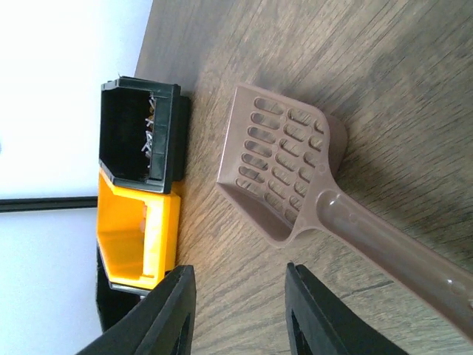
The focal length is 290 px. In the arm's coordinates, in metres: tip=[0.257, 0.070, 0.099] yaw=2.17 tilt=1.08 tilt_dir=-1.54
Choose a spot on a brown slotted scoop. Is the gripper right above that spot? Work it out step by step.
Brown slotted scoop: pixel (284, 149)
Spot straight below the gripper: (361, 258)
Gap right in the image: about -0.072 m
Gap up in the image: about 0.060 m
Image right, in the arm's axes = (cos(yaw), sin(yaw)) = (cos(2.17), sin(2.17)) = (-0.564, 0.826)
Image up, in the arm's axes = (-sin(yaw), cos(yaw)) = (-0.826, -0.564)
Move = gap right * image right + gap up * image up = -0.072 * (-0.564, 0.826) + 0.060 * (-0.826, -0.564) = (-0.009, -0.093) m
Target = tip + move = (0.257, 0.070) + (-0.009, -0.093) = (0.248, -0.023) m
Length of the move = sqrt((-0.009)^2 + (-0.093)^2) = 0.093 m
Lined up (within 0.02 m)? 0.093 >= 0.02, so no
